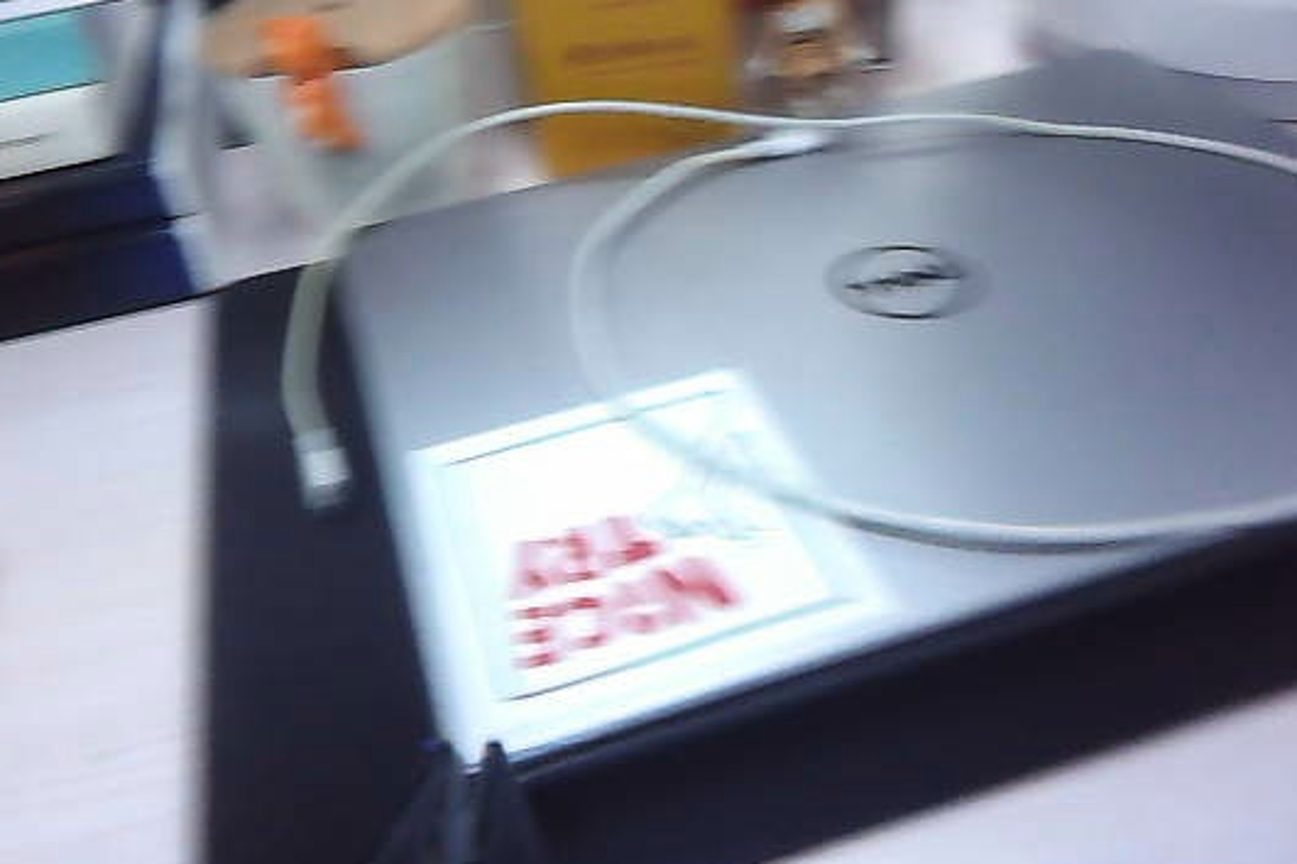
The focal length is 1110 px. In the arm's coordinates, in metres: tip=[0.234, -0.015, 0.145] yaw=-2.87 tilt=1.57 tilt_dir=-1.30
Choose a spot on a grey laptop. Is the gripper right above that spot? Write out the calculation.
Grey laptop: pixel (1026, 331)
Spot straight below the gripper: below the image
Offset right in the image: about 0.117 m
Offset up in the image: about 0.207 m
Image right, in the arm's axes = (cos(yaw), sin(yaw)) = (cos(-2.87), sin(-2.87)) = (-0.963, -0.268)
Image up, in the arm's axes = (-sin(yaw), cos(yaw)) = (0.268, -0.963)
Move = offset right * image right + offset up * image up = 0.117 * (-0.963, -0.268) + 0.207 * (0.268, -0.963) = (-0.057, -0.231) m
Target = tip + move = (0.234, -0.015) + (-0.057, -0.231) = (0.177, -0.246) m
Length of the move = sqrt((-0.057)^2 + (-0.231)^2) = 0.238 m
Lined up (within 0.02 m)? 0.238 >= 0.02, so no
